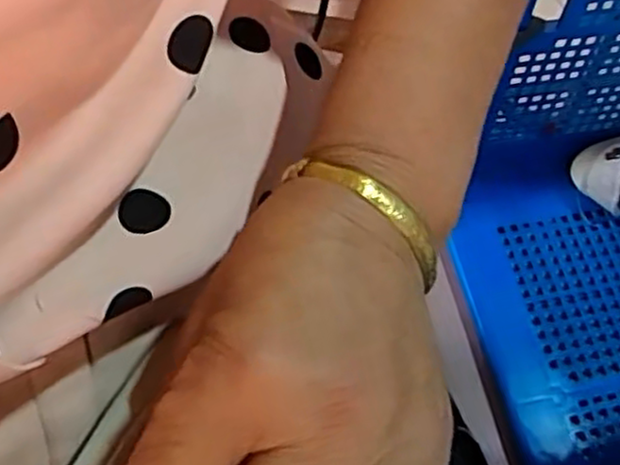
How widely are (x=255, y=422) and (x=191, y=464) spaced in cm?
1.8

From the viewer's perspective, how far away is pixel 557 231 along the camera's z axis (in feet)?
2.425

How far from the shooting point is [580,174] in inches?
28.74

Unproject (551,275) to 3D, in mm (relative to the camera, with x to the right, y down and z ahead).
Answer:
(247, 44, 720)

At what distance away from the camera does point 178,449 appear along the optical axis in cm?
16.9

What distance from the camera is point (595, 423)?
0.645 meters

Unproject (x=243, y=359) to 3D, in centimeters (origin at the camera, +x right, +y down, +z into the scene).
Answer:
(-1.4, 2.8, 16.5)

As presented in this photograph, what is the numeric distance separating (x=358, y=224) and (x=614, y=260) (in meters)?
0.602

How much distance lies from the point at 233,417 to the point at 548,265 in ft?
2.029

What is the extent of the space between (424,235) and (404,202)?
0.50 inches

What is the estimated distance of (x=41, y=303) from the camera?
8.14 inches

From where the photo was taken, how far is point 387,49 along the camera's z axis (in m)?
0.224

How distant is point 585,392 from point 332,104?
0.533m

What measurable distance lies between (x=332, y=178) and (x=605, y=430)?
537 millimetres

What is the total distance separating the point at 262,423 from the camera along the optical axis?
165mm

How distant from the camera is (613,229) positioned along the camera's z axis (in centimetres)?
73.3

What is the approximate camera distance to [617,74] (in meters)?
0.653

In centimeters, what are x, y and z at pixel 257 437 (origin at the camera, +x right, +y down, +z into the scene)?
(-1.1, 4.5, 16.5)
